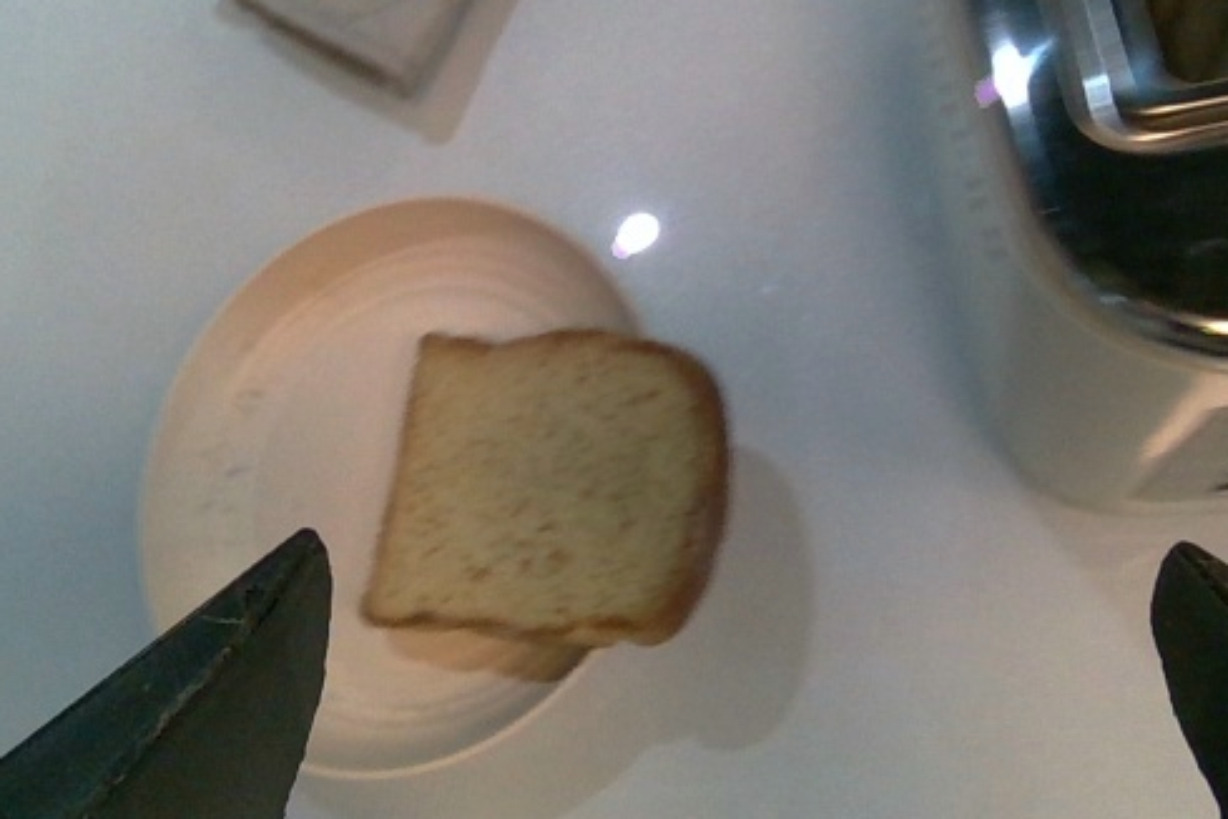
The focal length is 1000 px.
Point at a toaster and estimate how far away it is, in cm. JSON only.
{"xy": [1191, 149], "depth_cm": 18.3}
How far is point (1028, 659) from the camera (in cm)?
33.3
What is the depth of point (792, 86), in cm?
43.8
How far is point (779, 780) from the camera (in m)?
0.339
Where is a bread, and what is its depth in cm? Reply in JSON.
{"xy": [553, 513], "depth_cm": 34.1}
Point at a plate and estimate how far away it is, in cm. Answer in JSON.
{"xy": [274, 443], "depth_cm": 42.4}
